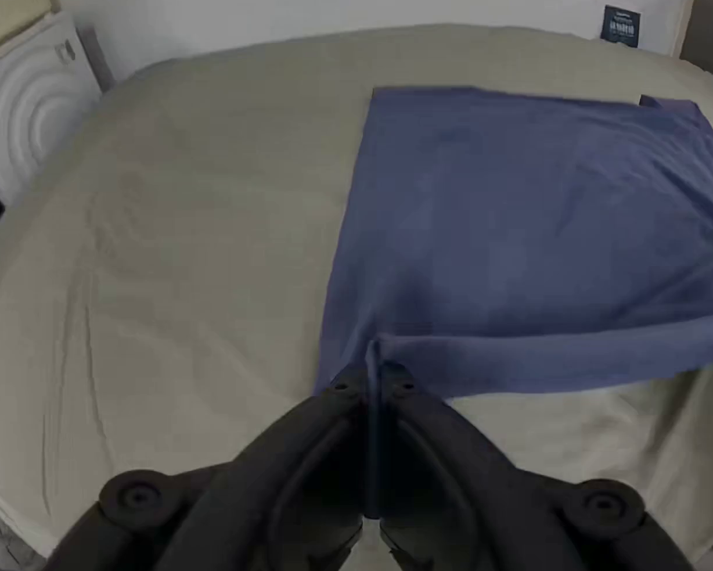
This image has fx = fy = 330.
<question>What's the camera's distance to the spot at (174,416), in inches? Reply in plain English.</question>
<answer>The camera is separated from the spot at (174,416) by 8.6 inches.</answer>
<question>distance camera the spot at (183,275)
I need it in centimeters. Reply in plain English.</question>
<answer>The camera sees the spot at (183,275) at a depth of 28.5 centimeters.</answer>
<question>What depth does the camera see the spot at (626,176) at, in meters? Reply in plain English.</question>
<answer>The distance from the camera to the spot at (626,176) is 0.260 meters.</answer>
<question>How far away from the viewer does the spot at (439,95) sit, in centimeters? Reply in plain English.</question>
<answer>The depth of the spot at (439,95) is 38.0 centimeters.</answer>
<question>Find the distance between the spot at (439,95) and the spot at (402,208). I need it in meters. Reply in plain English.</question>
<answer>The real-world distance between the spot at (439,95) and the spot at (402,208) is approximately 0.222 meters.</answer>
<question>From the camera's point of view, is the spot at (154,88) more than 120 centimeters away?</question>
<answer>No</answer>
